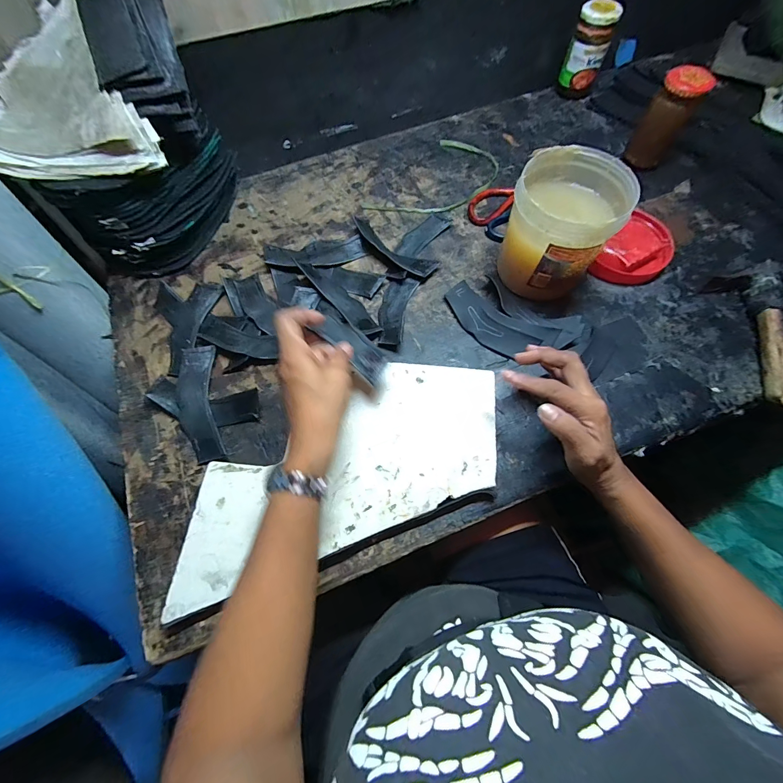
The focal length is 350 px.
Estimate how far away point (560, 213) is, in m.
0.368
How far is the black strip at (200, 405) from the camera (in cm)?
40.8
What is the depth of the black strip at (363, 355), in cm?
36.3
